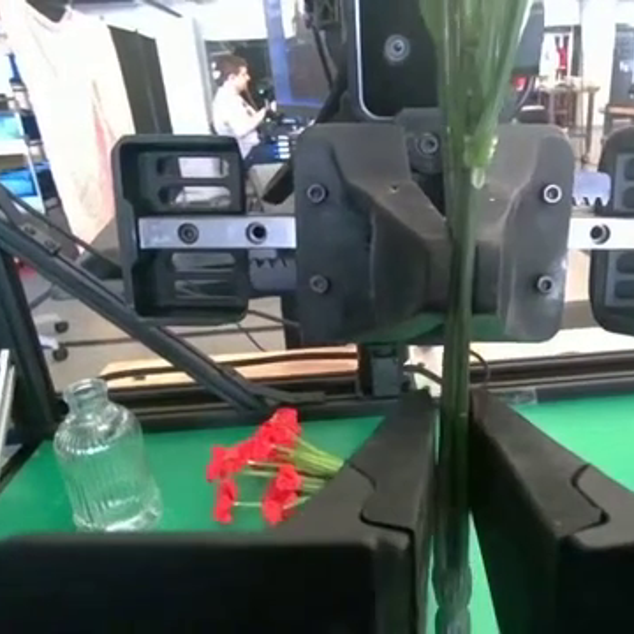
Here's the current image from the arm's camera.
(1) Give the sideways, vertical and forward/back distances from the fingertips to the stem seen at x=460, y=212. No need to be exact. Say it as you would aloud.
Solution: Zero centimetres right / four centimetres up / one centimetre forward
